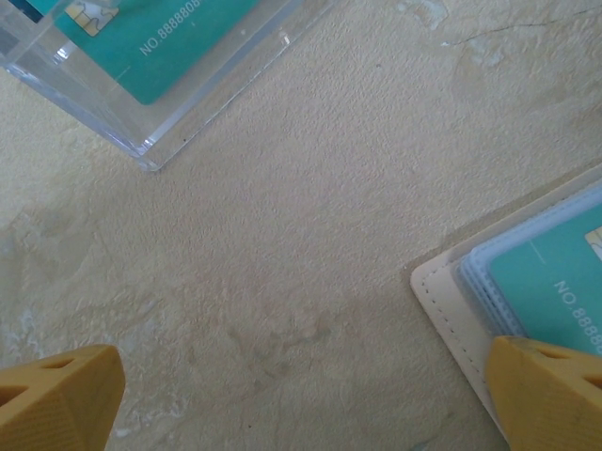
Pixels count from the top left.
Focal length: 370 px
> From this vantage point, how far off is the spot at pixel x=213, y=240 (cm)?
11.7 cm.
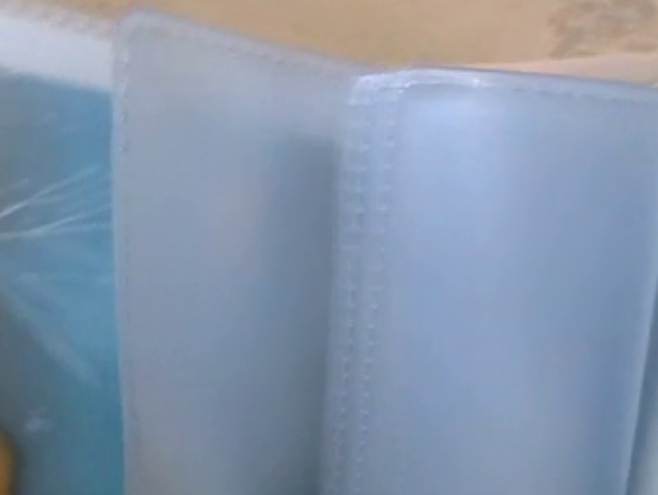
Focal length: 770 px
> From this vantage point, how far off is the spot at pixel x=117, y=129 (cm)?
6.6 cm.
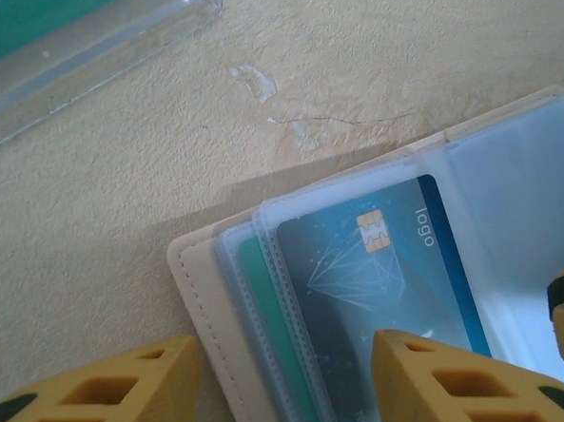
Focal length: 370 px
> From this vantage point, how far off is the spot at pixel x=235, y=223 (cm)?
10.5 cm.
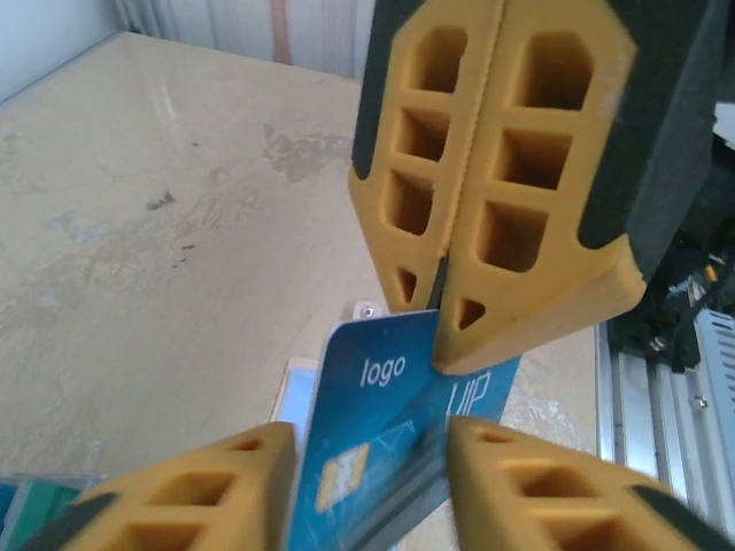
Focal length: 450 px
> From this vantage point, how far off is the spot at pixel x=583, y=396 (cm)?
34.7 cm.
